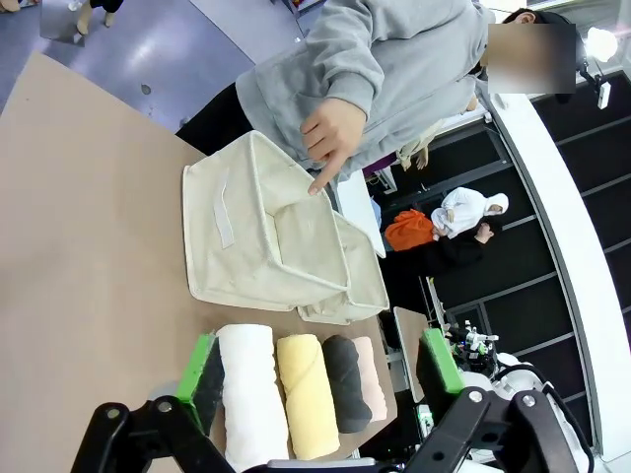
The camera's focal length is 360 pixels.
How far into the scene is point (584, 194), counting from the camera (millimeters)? 3671 millimeters.
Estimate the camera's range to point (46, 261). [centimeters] 28.0 centimeters.
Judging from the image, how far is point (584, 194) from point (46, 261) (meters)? 5.092 meters.
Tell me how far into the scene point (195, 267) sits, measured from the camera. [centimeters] 47.5 centimeters.
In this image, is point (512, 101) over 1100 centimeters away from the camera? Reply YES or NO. NO.
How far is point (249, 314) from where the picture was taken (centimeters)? 57.8 centimeters.
